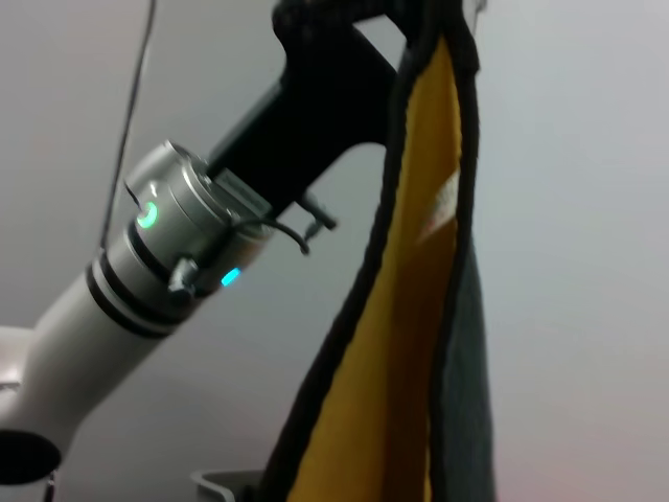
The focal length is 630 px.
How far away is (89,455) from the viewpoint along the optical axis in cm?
58.4

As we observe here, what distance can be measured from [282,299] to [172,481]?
0.206 m

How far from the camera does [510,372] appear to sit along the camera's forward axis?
67.7 cm

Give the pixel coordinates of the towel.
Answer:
(392, 344)

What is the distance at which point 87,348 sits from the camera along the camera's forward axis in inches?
14.32

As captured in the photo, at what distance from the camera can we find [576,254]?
654 mm

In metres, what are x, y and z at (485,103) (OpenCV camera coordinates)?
(0.182, -0.190, 0.804)

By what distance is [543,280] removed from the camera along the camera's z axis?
675 millimetres

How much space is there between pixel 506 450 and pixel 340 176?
344 millimetres

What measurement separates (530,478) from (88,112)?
1.831 feet

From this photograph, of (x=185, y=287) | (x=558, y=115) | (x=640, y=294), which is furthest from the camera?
(x=558, y=115)

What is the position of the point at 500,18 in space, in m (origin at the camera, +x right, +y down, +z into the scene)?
(0.205, -0.304, 0.826)

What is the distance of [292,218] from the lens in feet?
2.255

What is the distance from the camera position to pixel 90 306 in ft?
1.170

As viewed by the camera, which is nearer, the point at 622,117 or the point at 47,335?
the point at 47,335

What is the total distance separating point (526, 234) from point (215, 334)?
13.98 inches

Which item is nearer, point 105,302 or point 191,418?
point 105,302

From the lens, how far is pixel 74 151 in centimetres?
60.5
